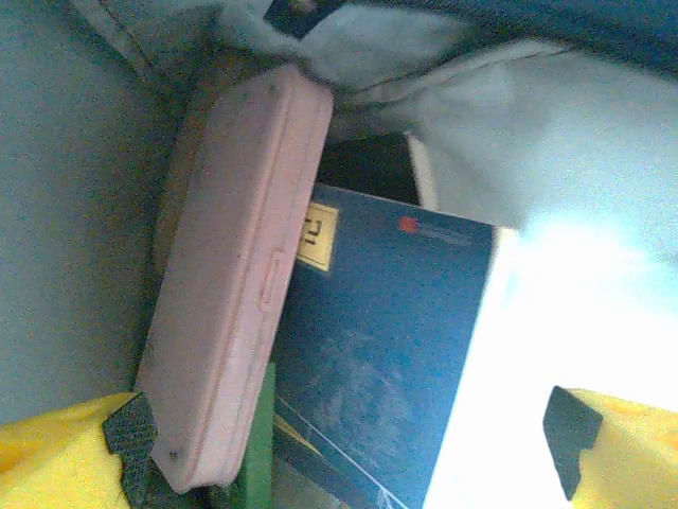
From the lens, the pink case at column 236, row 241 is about 0.190 m away.
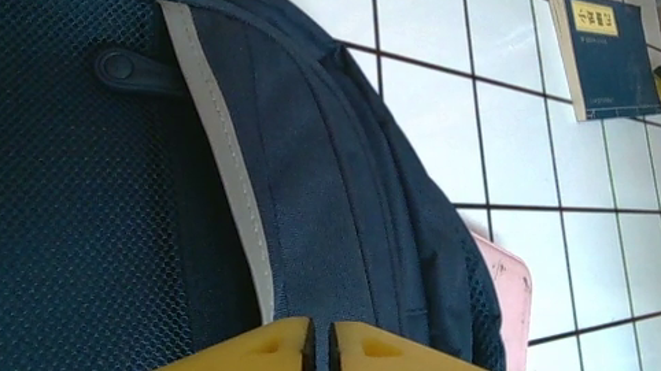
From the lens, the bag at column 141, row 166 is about 0.178 m away.
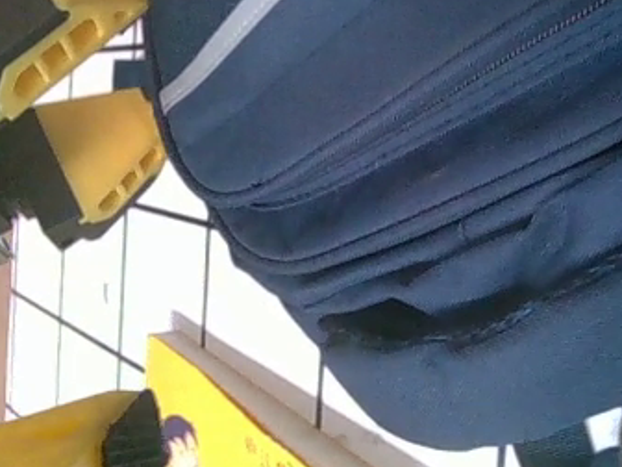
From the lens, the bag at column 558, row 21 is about 0.165 m away.
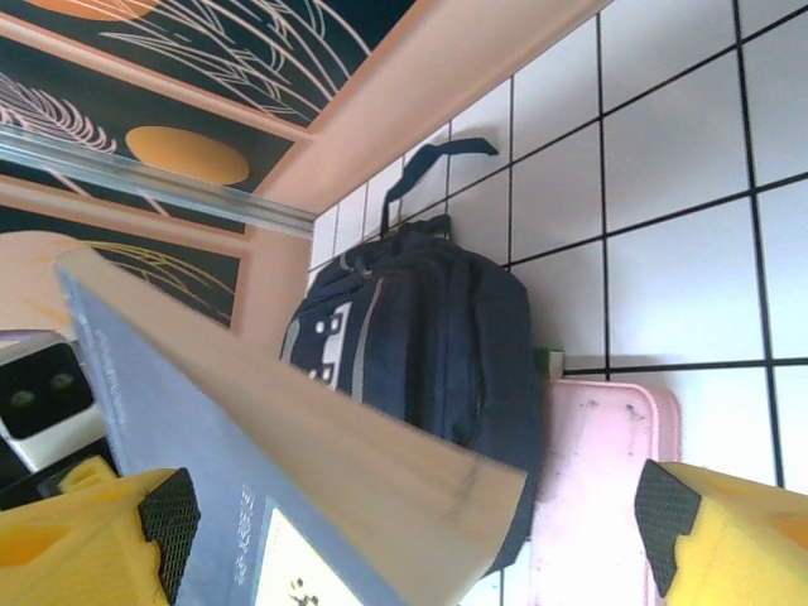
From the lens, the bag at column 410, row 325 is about 0.410 m away.
